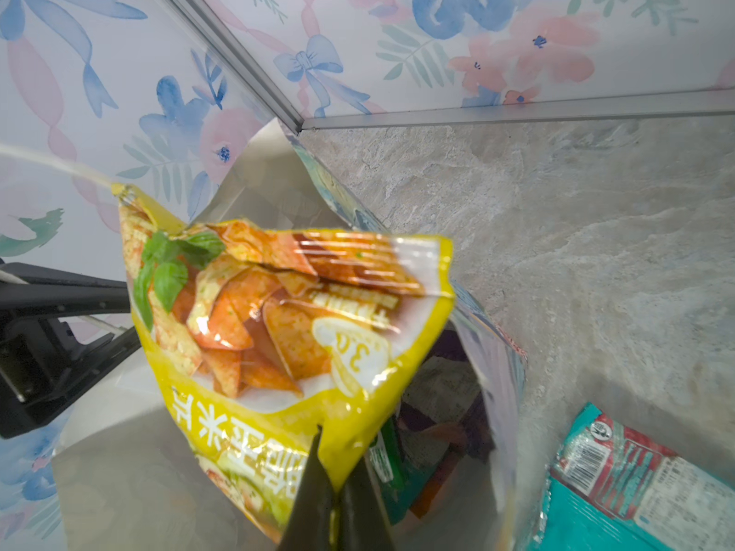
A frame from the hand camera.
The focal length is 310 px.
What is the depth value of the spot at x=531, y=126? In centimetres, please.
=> 37.5
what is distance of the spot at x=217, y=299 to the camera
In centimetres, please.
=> 9.0
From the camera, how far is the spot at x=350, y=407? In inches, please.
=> 2.9
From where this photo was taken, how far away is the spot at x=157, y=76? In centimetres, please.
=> 44.8
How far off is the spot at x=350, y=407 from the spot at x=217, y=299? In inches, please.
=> 2.0
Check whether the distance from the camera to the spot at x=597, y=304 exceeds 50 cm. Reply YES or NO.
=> NO
